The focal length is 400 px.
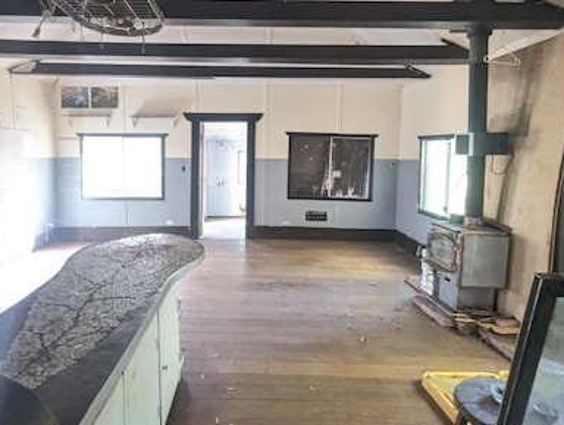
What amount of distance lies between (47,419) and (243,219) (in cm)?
869

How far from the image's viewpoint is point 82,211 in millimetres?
6506

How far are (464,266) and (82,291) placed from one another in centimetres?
325

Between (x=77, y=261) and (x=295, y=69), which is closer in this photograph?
(x=77, y=261)

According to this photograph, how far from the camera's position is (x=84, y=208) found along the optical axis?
21.3 ft

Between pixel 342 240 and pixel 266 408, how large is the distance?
4.64 m

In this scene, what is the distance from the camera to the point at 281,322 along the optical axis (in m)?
3.76

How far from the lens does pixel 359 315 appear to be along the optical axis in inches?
158

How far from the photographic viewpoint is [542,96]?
3393 mm

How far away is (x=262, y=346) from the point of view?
3305 mm

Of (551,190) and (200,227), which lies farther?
(200,227)

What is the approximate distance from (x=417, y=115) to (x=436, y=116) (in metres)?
0.62

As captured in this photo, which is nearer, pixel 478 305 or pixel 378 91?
pixel 478 305

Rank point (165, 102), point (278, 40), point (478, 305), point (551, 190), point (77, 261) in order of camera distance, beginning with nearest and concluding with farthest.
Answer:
point (77, 261) → point (551, 190) → point (478, 305) → point (278, 40) → point (165, 102)

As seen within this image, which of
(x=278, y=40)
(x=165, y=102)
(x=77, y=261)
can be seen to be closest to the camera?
(x=77, y=261)

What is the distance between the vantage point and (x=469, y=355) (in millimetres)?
3407

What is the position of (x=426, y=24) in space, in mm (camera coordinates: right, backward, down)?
(1137, -3193, -1512)

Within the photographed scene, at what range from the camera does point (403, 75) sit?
5.48 metres

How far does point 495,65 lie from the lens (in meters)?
4.01

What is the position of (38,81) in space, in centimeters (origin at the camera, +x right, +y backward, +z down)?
(-381, -568, -205)

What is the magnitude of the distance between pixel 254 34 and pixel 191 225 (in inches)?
133

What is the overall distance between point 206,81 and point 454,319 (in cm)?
490

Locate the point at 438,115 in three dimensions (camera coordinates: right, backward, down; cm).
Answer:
(206, -549, -133)
